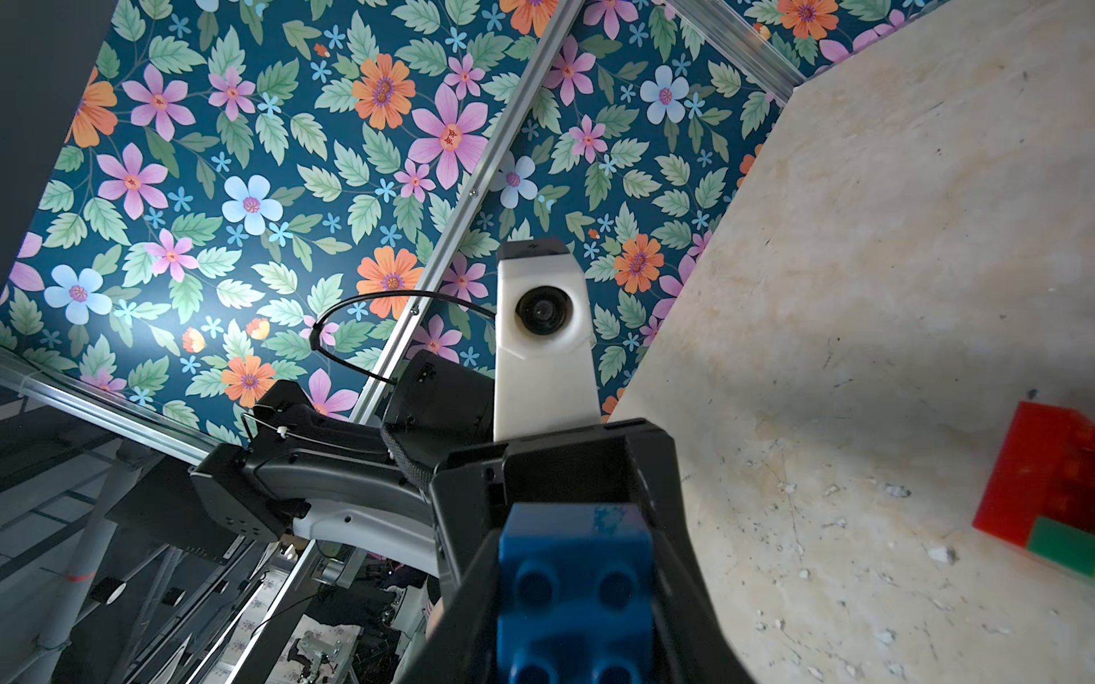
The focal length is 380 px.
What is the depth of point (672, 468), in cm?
13.1
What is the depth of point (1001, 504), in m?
0.18
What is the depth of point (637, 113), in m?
0.68
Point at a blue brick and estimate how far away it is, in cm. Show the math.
Position in the image: (575, 552)
Edges: (499, 593), (651, 593)
Apparent span = 651 - 499 = 152 px
Physical span ~ 2.8 cm
Depth = focal length * physical span / apparent span = 380 * 2.8 / 152 = 7.0 cm
